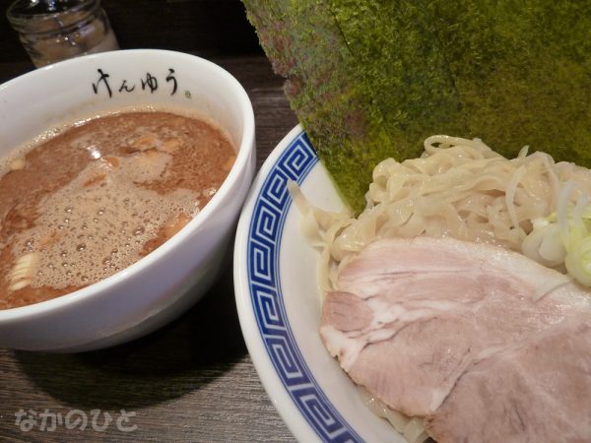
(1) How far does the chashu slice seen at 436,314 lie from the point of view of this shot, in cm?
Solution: about 29.1 cm
